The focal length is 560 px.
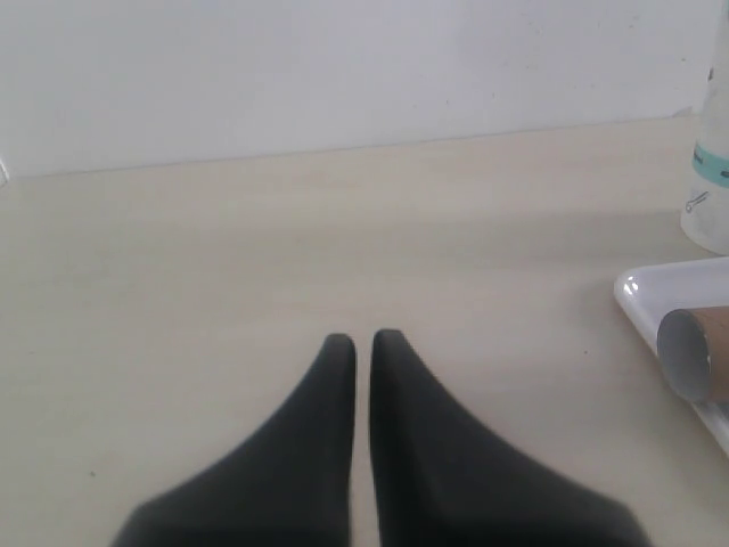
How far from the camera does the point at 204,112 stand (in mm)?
656

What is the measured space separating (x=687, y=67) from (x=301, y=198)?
461mm

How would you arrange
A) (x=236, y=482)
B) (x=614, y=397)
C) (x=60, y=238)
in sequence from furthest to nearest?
(x=60, y=238) > (x=614, y=397) > (x=236, y=482)

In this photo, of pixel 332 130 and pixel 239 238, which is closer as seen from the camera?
pixel 239 238

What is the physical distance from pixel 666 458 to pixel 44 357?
1.342 feet

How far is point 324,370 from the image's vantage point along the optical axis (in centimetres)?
10.7

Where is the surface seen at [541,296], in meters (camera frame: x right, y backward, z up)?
(0.131, -0.412, -0.036)

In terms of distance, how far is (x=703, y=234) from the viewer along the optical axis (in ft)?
1.438

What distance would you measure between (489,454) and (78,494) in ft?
1.038

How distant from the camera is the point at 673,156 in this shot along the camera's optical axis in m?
0.580

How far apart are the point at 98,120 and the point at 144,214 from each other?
6.05 inches

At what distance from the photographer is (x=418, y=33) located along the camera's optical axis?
0.611 metres

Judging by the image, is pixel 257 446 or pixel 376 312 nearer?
pixel 257 446

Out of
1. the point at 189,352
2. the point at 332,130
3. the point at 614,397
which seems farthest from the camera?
the point at 332,130

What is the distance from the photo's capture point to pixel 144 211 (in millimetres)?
599

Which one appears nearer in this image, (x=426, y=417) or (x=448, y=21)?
(x=426, y=417)

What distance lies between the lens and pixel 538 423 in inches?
12.55

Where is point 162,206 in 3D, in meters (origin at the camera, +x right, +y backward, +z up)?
(-0.214, -0.603, 0.044)

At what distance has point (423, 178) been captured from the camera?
1.961 feet

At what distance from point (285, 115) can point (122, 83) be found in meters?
0.183

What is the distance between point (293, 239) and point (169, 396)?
192 mm

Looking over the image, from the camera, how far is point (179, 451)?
1.079ft

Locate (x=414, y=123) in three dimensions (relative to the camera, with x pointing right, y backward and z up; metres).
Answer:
(0.062, -0.669, 0.149)
